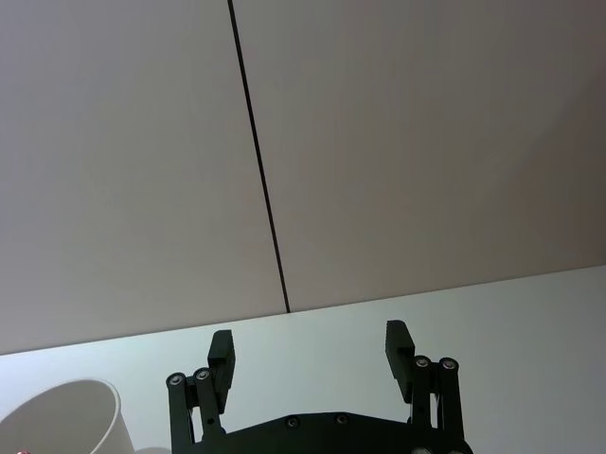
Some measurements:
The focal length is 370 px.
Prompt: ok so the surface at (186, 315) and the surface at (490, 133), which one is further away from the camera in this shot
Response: surface at (186, 315)

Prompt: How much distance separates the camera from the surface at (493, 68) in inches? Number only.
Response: 14.8

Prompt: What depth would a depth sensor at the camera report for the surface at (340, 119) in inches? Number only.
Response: 15.4

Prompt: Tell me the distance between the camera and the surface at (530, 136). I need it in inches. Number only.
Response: 16.2

